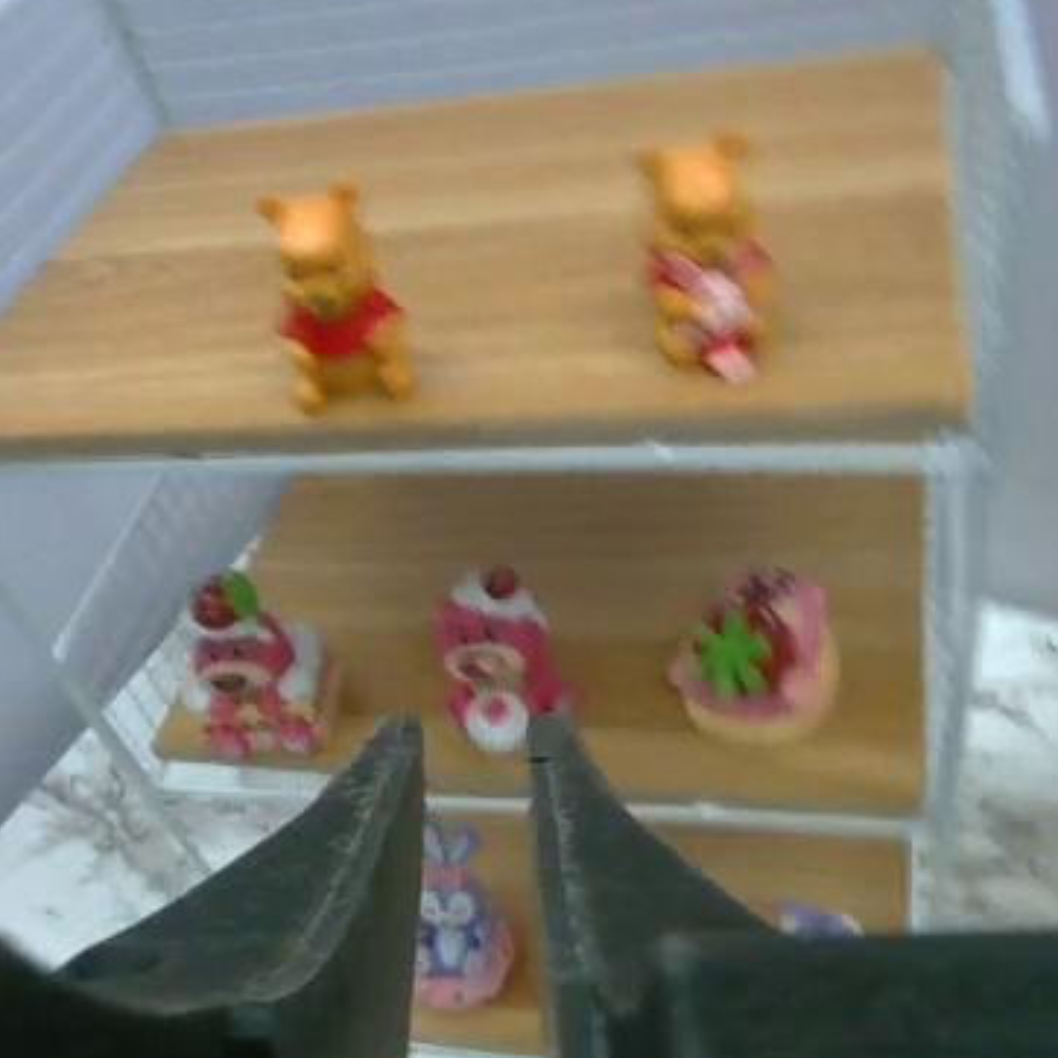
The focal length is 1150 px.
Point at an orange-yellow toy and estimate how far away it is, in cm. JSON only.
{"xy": [343, 325], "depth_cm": 28.1}
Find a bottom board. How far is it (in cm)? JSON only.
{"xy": [854, 878], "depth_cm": 60.3}
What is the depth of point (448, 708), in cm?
41.5
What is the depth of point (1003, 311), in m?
0.239
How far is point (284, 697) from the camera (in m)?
0.419
